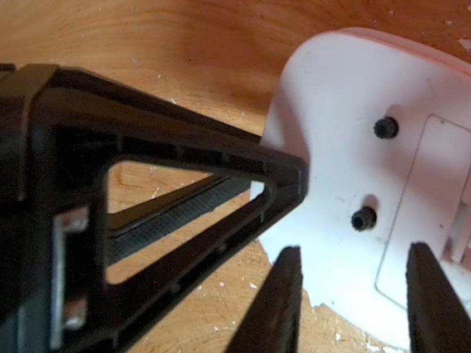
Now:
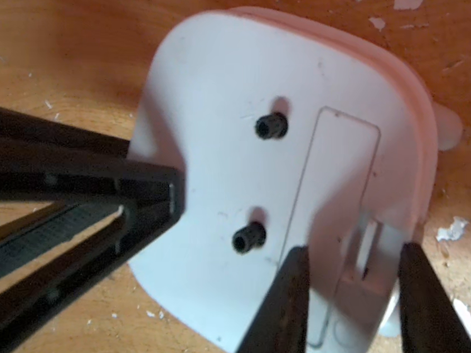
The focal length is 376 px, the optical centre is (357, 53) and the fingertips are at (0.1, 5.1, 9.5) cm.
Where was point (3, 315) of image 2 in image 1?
[190, 258]
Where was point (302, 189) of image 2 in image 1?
[409, 182]
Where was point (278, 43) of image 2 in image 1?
[392, 60]
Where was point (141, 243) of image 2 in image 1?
[277, 216]
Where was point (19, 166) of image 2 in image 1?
[208, 145]
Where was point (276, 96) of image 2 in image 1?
[390, 103]
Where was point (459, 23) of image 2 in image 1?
out of view
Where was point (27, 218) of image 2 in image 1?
[181, 191]
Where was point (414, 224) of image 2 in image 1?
out of view
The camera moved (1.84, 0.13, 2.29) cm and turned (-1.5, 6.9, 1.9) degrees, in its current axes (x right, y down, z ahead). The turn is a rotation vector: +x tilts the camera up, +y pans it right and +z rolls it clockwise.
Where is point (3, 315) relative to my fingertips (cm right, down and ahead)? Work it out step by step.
In image 1: (190, 258)
Lens distortion: small
With the camera's turn undone = (190, 258) rotated by (1.5, -6.9, -1.9) degrees = (143, 264)
Shift in x = 143 − 3 = 140 px
Pixels from centre = 143 − 357 = -214 px
Depth = (focal length × move right − pixels from centre × move ahead) ÷ shift = (376 × 1.84 − (-214) × 2.29) ÷ 140 = (691.84 − (-490.06)) ÷ 140 = 1181.9 ÷ 140 = 8.4 cm
Right of the camera ≈ -8.0 cm
Down from the camera ≈ 5.5 cm
From the fingertips = (right, down, depth) − fingertips = (-8.0, 5.5, 8.4) − (0.1, 5.1, 9.5) = (-8.1, 0.4, -1.1) cm
Would the fingertips close on that exact spot? no
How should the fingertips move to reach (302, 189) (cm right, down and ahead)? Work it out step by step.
In image 1: (409, 182)
Lens distortion: small
With the camera's turn undone = (409, 182) rotated by (1.5, -6.9, -1.9) degrees = (367, 169)
Shift in x = 367 − 302 = 65 px
Pixels from centre = 367 − 357 = 10 px
Depth = (focal length × move right − pixels from centre × move ahead) ÷ shift = (376 × 1.84 − 10 × 2.29) ÷ 65 = (691.84 − 22.9) ÷ 65 = 668.94 ÷ 65 = 10.3 cm
Right of the camera ≈ -1.5 cm
Down from the camera ≈ 3.5 cm
From the fingertips = (right, down, depth) − fingertips = (-1.5, 3.5, 10.3) − (0.1, 5.1, 9.5) = (-1.6, -1.6, 0.8) cm
Would the fingertips close on that exact spot? maybe
